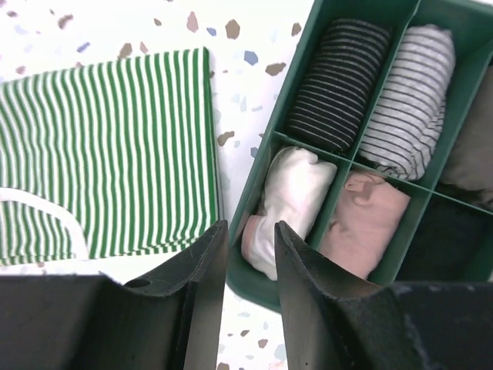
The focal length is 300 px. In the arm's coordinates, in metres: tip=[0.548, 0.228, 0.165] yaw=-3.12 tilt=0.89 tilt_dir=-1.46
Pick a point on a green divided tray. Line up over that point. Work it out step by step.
Green divided tray: pixel (470, 19)
Going straight down, the gripper lands at: (265, 212)
Error right in the picture ≈ 0.142 m
Error up in the picture ≈ 0.133 m
Picture right, in the arm's axes = (cos(yaw), sin(yaw)) = (cos(-3.12), sin(-3.12)) = (-1.000, -0.022)
Picture up, in the arm's axes = (-sin(yaw), cos(yaw)) = (0.022, -1.000)
Move = error right · picture right + error up · picture up = 0.142 · (-1.000, -0.022) + 0.133 · (0.022, -1.000) = (-0.139, -0.136) m
Target = tip + move = (0.548, 0.228) + (-0.139, -0.136) = (0.409, 0.092) m
Length of the move = √((-0.139)² + (-0.136)²) = 0.194 m
Lined up before the move (within 0.02 m)? 0.194 ≥ 0.02, so no
